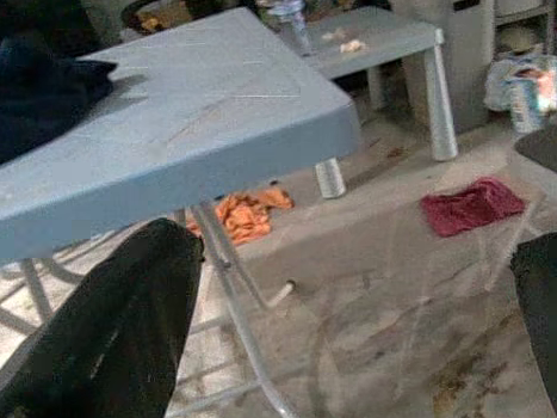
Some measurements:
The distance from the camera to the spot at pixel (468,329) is 39.3 inches.
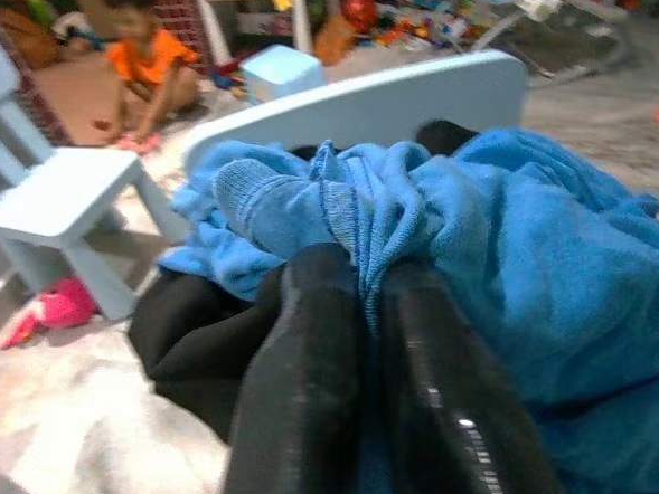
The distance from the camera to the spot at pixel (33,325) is 40.3 inches.
